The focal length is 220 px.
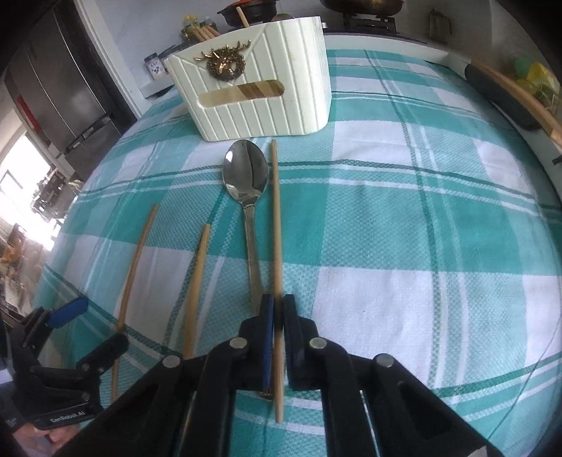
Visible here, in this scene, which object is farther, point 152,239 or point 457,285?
point 152,239

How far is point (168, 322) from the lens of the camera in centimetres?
13.6

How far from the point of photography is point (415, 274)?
0.384 feet

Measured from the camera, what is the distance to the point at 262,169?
0.572 feet

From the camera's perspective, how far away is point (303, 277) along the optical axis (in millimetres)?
134

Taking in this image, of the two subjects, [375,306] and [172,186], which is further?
[172,186]

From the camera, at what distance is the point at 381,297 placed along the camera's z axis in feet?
0.382

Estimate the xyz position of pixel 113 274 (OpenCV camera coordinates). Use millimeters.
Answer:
(-169, 33, 174)

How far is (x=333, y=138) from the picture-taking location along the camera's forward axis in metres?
0.196

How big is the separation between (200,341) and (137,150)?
363 mm

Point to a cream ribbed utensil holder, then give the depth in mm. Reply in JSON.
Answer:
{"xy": [260, 98], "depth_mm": 177}

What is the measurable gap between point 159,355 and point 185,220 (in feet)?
0.385

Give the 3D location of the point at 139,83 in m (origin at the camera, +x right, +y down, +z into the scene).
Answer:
(-0.529, -0.614, 0.528)

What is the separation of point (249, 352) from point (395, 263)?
4.13 inches

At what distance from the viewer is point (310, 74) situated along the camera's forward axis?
0.491 ft

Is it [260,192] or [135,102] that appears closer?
[260,192]

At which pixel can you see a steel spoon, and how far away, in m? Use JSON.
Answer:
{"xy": [245, 172], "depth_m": 0.172}

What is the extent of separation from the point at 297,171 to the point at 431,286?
0.140 metres

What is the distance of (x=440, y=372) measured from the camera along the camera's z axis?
0.083 meters
